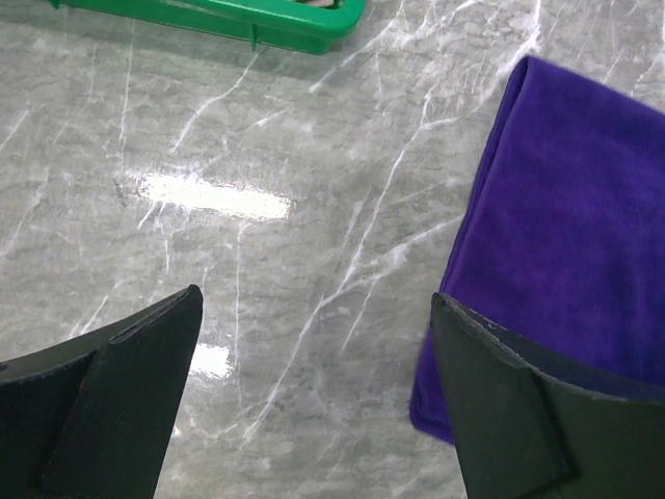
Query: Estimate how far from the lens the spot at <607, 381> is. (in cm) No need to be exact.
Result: 7
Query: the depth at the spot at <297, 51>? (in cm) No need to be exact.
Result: 28
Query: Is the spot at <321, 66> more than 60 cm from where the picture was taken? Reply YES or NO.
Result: NO
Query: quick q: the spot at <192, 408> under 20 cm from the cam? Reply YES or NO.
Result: NO
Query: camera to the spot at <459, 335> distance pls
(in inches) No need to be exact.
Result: 5
